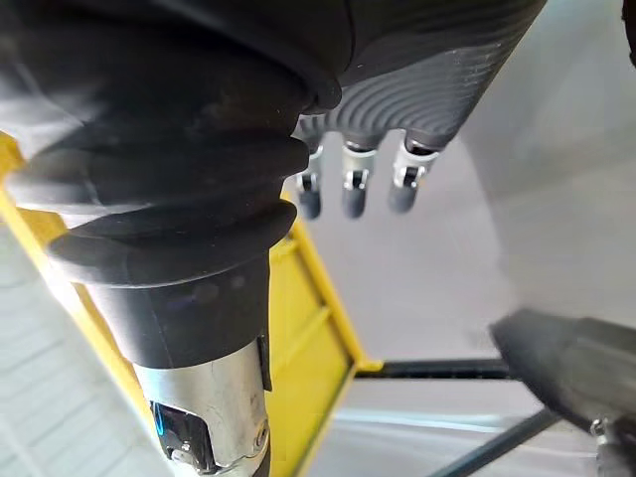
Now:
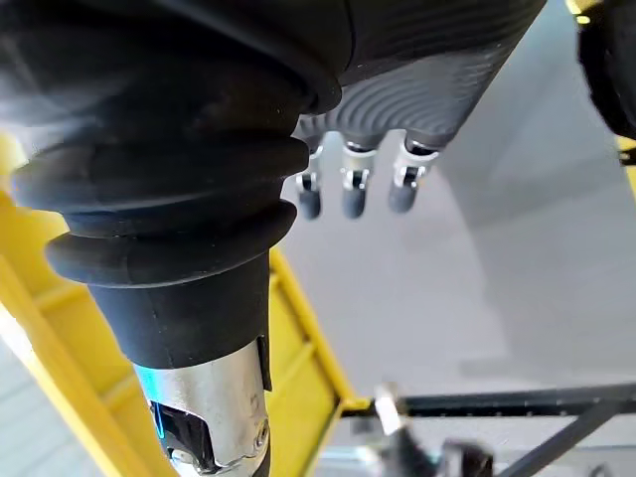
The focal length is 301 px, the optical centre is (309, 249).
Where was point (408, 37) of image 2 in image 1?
on the gripper
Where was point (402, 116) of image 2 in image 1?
on the gripper
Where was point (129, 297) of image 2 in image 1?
on the gripper
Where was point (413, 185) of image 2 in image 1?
on the gripper
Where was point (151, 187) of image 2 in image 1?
on the gripper
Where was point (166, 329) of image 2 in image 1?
on the gripper
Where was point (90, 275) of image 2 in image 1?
on the gripper
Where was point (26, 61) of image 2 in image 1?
on the gripper
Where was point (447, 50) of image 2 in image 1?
on the gripper
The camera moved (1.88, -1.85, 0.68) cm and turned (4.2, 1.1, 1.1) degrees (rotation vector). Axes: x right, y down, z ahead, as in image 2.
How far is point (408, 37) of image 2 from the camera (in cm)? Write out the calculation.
Same point in image 1: it moves with the camera, so can't triangulate
Estimated depth ~ 7.0 cm
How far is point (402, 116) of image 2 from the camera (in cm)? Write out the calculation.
Same point in image 1: it moves with the camera, so can't triangulate
Estimated depth ~ 10.7 cm
